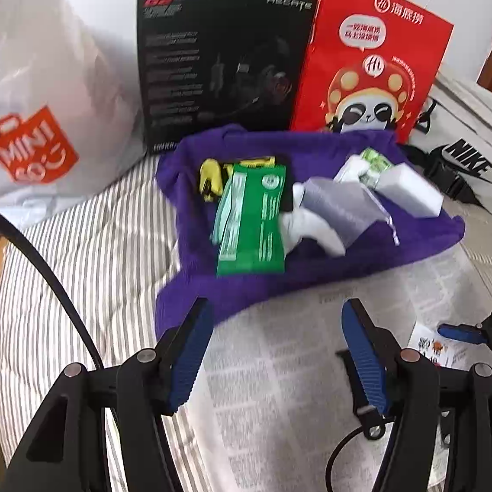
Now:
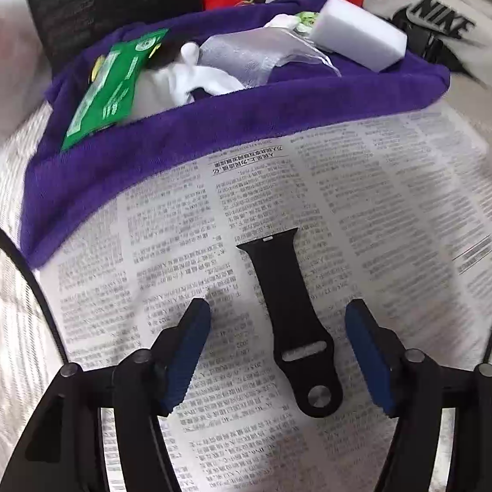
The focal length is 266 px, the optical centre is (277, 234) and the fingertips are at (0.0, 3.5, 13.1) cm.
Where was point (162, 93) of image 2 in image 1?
[285, 234]
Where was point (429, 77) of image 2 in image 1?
[452, 235]
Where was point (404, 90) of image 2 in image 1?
[434, 246]
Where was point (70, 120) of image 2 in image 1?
[211, 236]
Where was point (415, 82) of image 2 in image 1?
[442, 241]
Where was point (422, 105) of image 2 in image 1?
[442, 250]
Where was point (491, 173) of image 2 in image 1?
[476, 301]
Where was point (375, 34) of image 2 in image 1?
[424, 199]
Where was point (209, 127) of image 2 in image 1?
[324, 275]
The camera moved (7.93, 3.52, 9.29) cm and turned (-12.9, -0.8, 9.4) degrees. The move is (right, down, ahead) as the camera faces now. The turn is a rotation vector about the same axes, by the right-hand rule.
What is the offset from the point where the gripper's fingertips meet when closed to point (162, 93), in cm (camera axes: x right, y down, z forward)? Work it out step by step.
In image 1: (285, 234)
Lens distortion: too large to triangulate
Depth: about 14.4 cm
Right of the camera: about -7.5 cm
Down from the camera: about -9.3 cm
From the fingertips = (right, down, depth) - fingertips = (-7.5, -9.3, 14.4) - (0.0, 3.5, 13.1) = (-7.5, -12.8, 1.3) cm
Between the fingers? no
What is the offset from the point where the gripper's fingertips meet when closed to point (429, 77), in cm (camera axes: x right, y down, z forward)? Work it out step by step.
In image 1: (452, 235)
Lens distortion: too large to triangulate
Depth: about 16.2 cm
Right of the camera: about 12.4 cm
Down from the camera: about -12.8 cm
From the fingertips = (right, down, depth) - fingertips = (12.4, -12.8, 16.2) - (0.0, 3.5, 13.1) = (12.4, -16.3, 3.1) cm
Between the fingers? no
